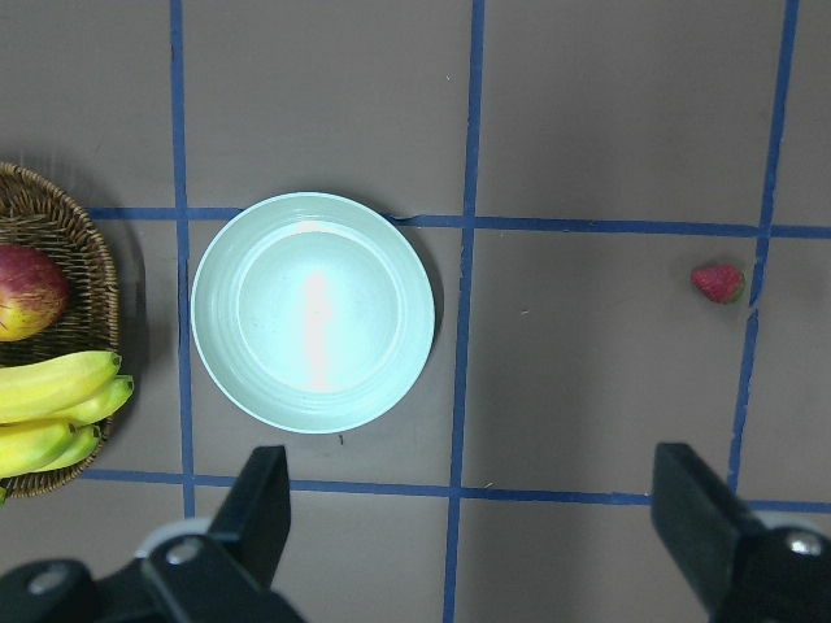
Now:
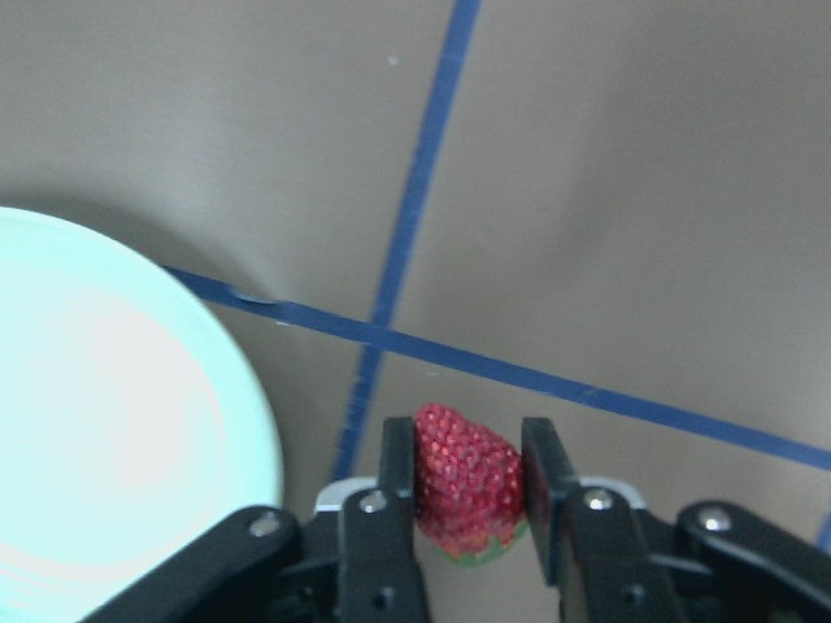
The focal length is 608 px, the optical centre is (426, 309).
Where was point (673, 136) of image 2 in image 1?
[649, 58]
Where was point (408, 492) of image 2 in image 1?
on the gripper
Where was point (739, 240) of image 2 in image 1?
[710, 93]
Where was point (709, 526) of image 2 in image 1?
on the gripper
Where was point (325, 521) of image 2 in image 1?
on the gripper
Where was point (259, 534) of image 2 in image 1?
on the gripper
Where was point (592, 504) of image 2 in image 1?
on the gripper
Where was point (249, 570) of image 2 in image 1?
on the gripper
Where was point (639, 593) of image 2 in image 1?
on the gripper
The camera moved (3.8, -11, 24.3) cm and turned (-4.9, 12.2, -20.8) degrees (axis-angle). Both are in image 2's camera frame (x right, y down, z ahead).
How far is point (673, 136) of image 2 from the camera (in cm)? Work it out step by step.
Match in image 1: (649, 58)
Lens distortion: small
Without the rotation = (649, 58) rotated by (4.9, -12.2, 20.8) degrees = (598, 86)
Parallax in x = 598 - 673 = -75 px
Pixels from centre = 598 - 426 = 172 px
Depth = (focal length · move right - pixels from centre · move ahead) / parallax = (608 · 3.8 - 172 · 24.3) / (-75) = (2310.4 - 4179.6) / (-75) = -1869.2 / (-75) = 24.9 cm
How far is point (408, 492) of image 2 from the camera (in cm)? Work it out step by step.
Match in image 1: it moves with the camera, so can't triangulate
Depth by eye ≈ 12.2 cm
